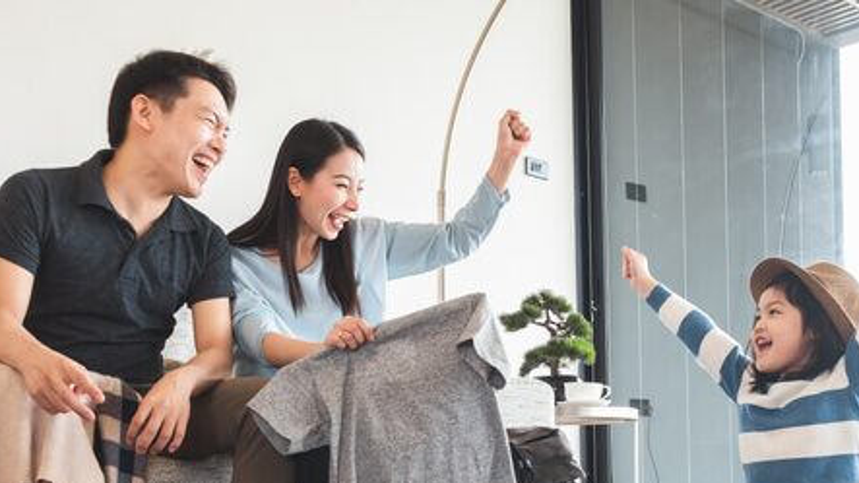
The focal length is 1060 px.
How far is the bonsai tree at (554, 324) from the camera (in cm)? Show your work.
Edge pixels: (534, 292), (565, 375)
Actual size ≈ 26.2 cm
Size in pixels = √((565 - 534)² + (375 - 292)²) = 89 px
Distance from the camera = focal length × actual size / size in pixels = 1060 × 26.2 / 89 = 312.0 cm
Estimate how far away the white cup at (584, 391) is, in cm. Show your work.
Edge pixels: (564, 392), (609, 395)
Actual size ≈ 13.3 cm
Size in pixels = √((609 - 564)² + (395 - 392)²) = 45 px
Distance from the camera = focal length × actual size / size in pixels = 1060 × 13.3 / 45 = 313.3 cm
